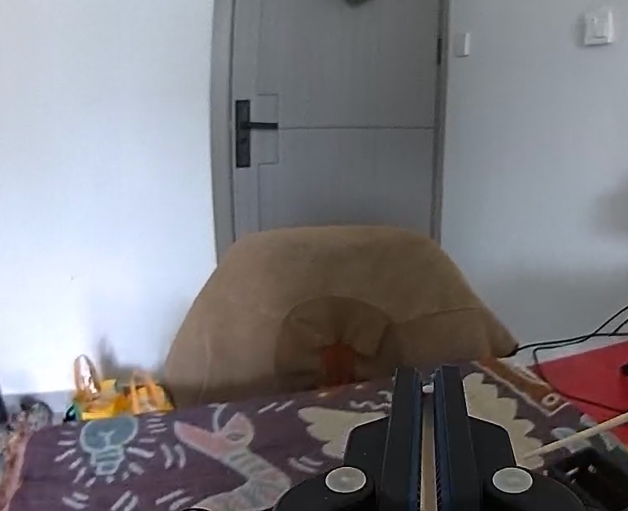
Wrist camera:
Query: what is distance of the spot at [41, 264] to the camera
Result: Roughly 1.65 m.
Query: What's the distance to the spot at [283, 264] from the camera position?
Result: Roughly 0.84 m from the viewpoint.
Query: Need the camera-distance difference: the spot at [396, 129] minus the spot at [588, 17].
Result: Depth difference is 0.82 m.
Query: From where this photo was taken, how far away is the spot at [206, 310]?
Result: Approximately 0.80 m.
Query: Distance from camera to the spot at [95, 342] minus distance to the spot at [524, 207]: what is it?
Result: Close to 0.38 m.
